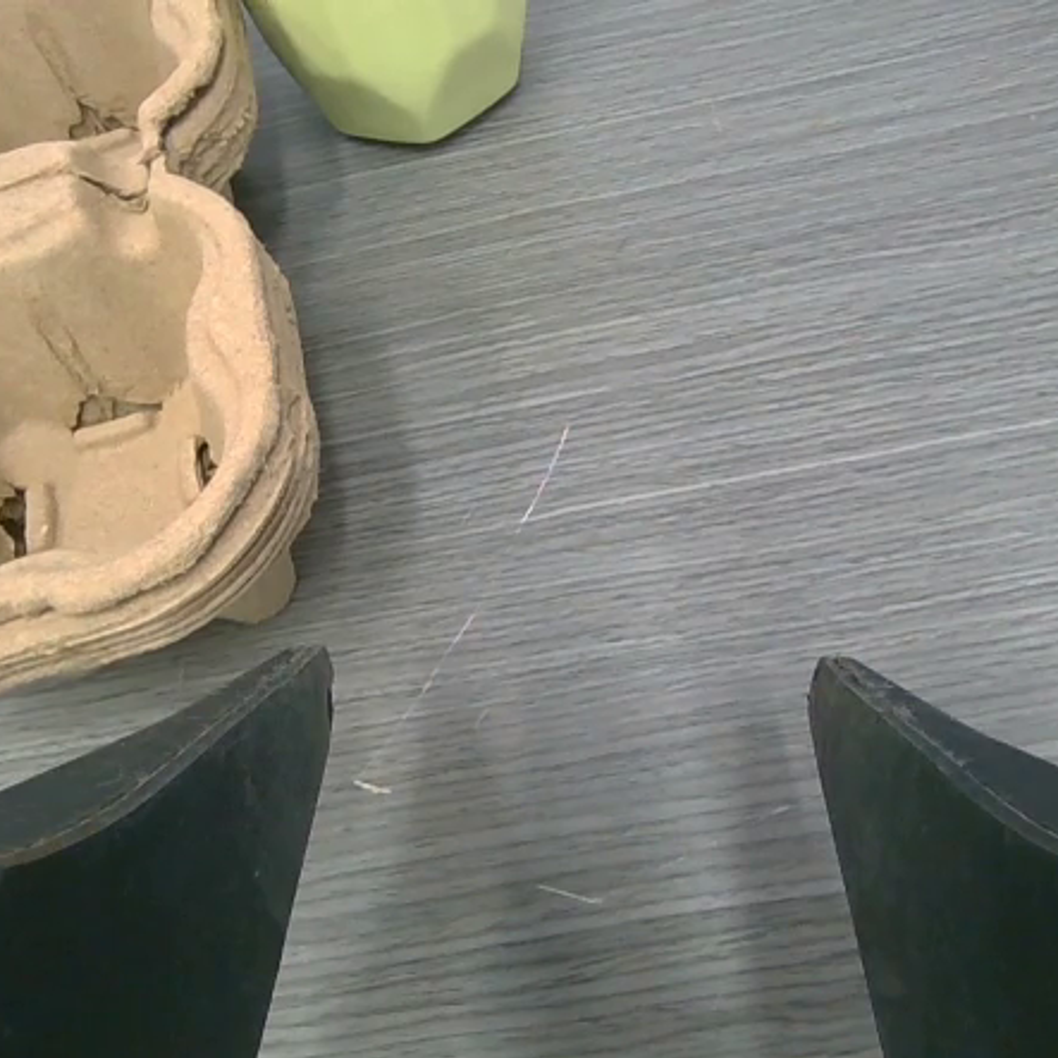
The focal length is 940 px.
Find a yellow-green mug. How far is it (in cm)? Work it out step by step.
Pixel: (395, 70)
Endpoints: (292, 71), (519, 71)
Size in the image = 519 - 292 = 227 px
True size ≈ 6.3 cm
Depth = focal length × true size / size in the image = 940 × 6.3 / 227 = 26.1 cm
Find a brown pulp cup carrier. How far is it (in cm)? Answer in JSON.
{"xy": [65, 428], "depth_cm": 21.9}
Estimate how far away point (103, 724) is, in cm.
20.7
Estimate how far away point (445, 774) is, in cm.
19.2
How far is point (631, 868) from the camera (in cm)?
17.9
